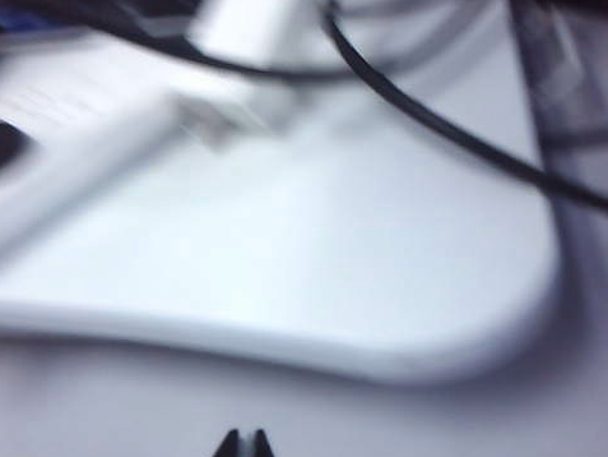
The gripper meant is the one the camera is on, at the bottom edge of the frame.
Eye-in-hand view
Query: How far is the charger located at (247,12) from the tool's pointing line, up or down, in the wrist camera image?
Result: Up: 23 mm
Query: Could you estimate how far the charger located at (247,12) is from the camera?
Result: About 259 mm
Query: Along the line the hand is pointing, how far ahead of the fingertips does the socket located at (26,184) lie?
Result: About 139 mm
Query: The socket located at (26,184) right of the gripper?
Result: No
